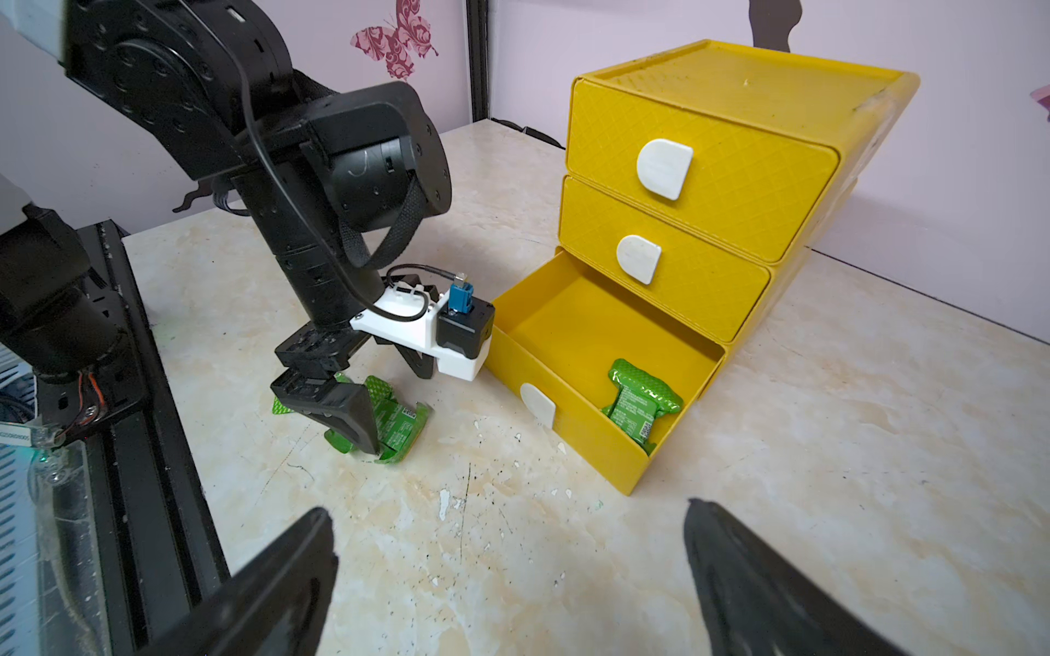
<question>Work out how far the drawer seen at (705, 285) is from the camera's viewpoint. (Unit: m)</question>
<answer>Estimated at 0.285 meters.</answer>
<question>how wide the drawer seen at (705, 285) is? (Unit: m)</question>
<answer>0.066 meters wide.</answer>
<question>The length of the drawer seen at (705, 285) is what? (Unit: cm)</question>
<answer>close to 18.5 centimeters</answer>
